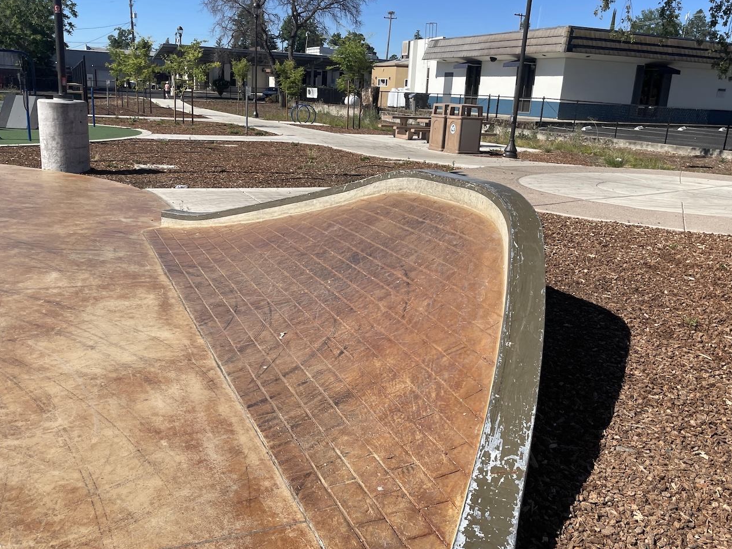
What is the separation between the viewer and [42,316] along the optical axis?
482 cm

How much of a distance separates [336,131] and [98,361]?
81.9ft

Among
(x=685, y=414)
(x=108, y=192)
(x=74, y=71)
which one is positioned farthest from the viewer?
(x=74, y=71)

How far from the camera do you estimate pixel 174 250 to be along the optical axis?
6.91 meters

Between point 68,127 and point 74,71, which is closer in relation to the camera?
point 68,127

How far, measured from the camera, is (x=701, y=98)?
4046 centimetres

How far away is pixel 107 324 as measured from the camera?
4.78 meters

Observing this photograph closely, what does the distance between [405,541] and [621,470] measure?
1.26 meters

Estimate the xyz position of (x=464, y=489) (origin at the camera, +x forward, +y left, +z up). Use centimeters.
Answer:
(278, -44, -97)

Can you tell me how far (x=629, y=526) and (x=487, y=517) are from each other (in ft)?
2.44

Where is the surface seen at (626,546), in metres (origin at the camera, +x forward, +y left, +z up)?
(2.62, -1.10, -1.15)

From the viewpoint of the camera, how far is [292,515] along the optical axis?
9.16 feet

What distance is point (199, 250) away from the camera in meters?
6.82

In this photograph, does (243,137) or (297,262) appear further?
(243,137)

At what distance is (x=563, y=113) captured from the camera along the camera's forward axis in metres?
34.9

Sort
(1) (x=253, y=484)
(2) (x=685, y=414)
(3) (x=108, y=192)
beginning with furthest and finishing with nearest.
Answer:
(3) (x=108, y=192), (2) (x=685, y=414), (1) (x=253, y=484)

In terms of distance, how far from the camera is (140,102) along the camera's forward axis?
45.0m

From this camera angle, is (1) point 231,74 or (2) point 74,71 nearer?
(2) point 74,71

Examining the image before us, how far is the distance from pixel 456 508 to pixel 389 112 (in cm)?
4151

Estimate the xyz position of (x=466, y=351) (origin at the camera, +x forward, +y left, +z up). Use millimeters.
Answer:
(3493, -568, -437)

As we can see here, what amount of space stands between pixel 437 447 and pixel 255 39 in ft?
155

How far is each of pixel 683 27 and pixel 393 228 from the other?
18732 millimetres

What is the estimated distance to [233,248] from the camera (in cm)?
655
